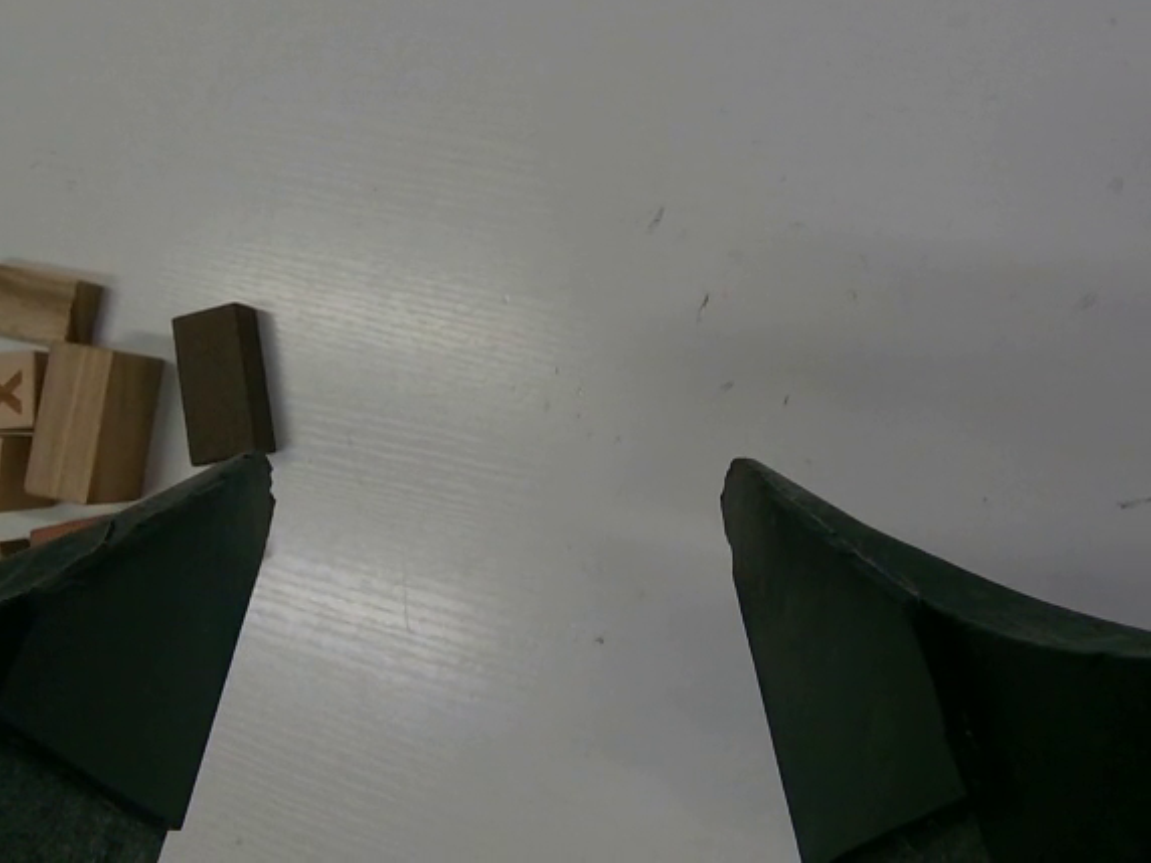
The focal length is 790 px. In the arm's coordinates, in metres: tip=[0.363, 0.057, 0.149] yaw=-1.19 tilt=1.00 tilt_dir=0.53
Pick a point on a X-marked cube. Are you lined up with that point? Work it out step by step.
X-marked cube: pixel (9, 379)
Spot straight below the gripper: (601, 469)
Error right in the picture ≈ -0.226 m
Error up in the picture ≈ 0.033 m
Picture right, in the arm's axes = (cos(yaw), sin(yaw)) = (cos(-1.19), sin(-1.19)) = (0.372, -0.928)
Picture up, in the arm's axes = (-sin(yaw), cos(yaw)) = (0.928, 0.372)
Move = error right × picture right + error up × picture up = -0.226 × (0.372, -0.928) + 0.033 × (0.928, 0.372) = (-0.053, 0.222) m
Goal = tip + move = (0.363, 0.057) + (-0.053, 0.222) = (0.310, 0.279) m
Distance to move = √((-0.053)² + 0.222²) = 0.228 m
Lined up (within 0.02 m)? 0.228 ≥ 0.02, so no
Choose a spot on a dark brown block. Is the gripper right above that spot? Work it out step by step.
Dark brown block: pixel (218, 340)
Spot straight below the gripper: (601, 469)
Error right in the picture ≈ -0.145 m
Error up in the picture ≈ 0.049 m
Picture right, in the arm's axes = (cos(yaw), sin(yaw)) = (cos(-1.19), sin(-1.19)) = (0.372, -0.928)
Picture up, in the arm's axes = (-sin(yaw), cos(yaw)) = (0.928, 0.372)
Move = error right × picture right + error up × picture up = -0.145 × (0.372, -0.928) + 0.049 × (0.928, 0.372) = (-0.008, 0.153) m
Goal = tip + move = (0.363, 0.057) + (-0.008, 0.153) = (0.355, 0.210) m
Distance to move = √((-0.008)² + 0.153²) = 0.153 m
Lined up (within 0.02 m)? 0.153 ≥ 0.02, so no
